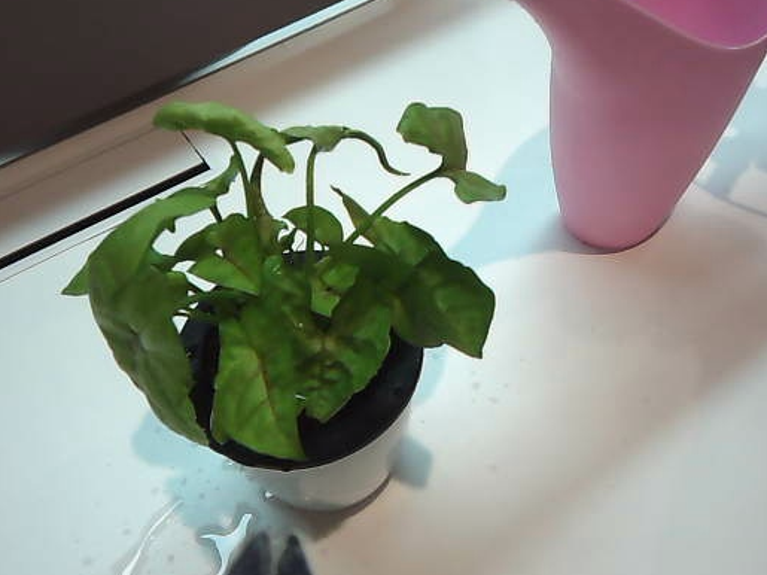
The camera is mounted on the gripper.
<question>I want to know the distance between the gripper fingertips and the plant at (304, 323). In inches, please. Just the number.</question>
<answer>7.1</answer>
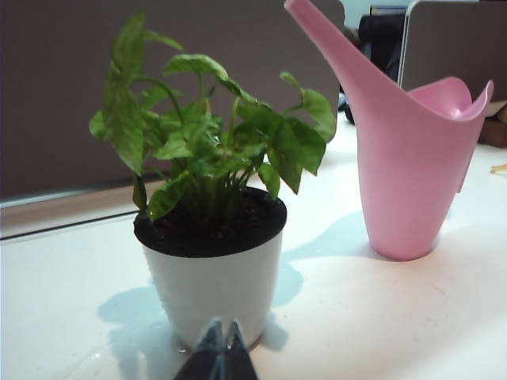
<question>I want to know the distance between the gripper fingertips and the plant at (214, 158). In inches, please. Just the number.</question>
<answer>6.4</answer>
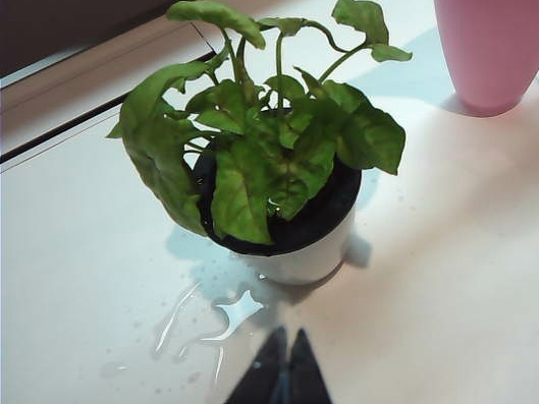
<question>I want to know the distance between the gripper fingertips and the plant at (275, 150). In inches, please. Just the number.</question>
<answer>7.2</answer>
